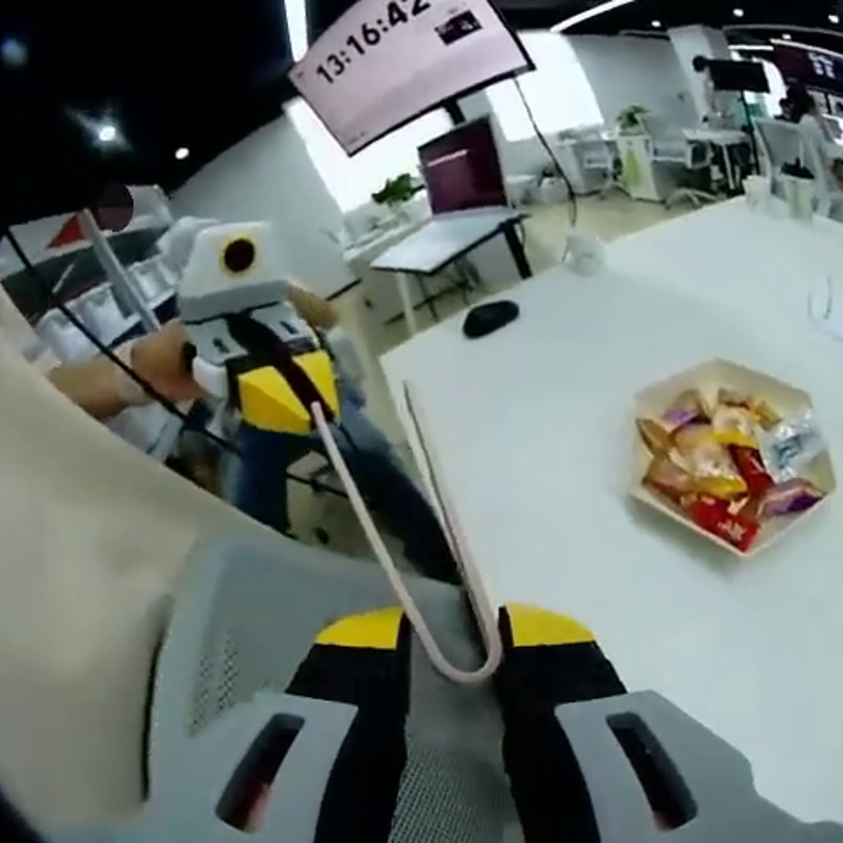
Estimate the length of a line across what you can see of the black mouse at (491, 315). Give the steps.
True size ≈ 10.1 cm
Edges: (462, 330), (516, 303)
Size in the image = √((516 − 462)² + (330 − 303)²) = 60 px
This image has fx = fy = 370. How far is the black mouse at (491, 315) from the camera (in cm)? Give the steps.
Depth = focal length × true size ÷ size in the image = 370 × 10.1 ÷ 60 = 62.3 cm
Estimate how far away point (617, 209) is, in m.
3.06
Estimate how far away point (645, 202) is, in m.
2.95
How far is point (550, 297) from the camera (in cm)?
59.8
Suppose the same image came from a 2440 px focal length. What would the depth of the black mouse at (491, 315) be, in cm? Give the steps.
Depth = focal length × true size ÷ size in the image = 2440 × 10.1 ÷ 60 = 410.7 cm
